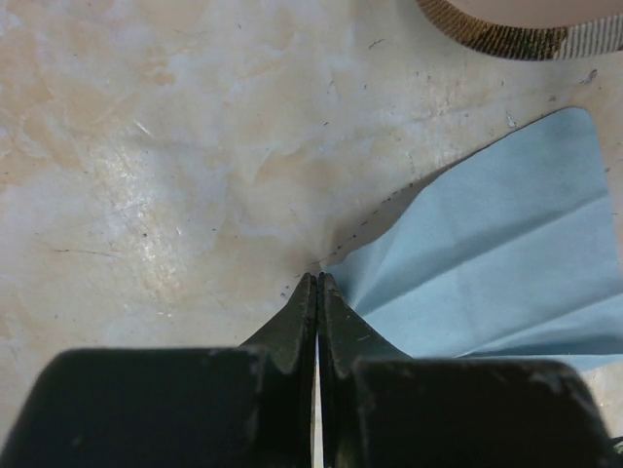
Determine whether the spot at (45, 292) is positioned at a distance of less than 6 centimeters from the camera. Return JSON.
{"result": false}
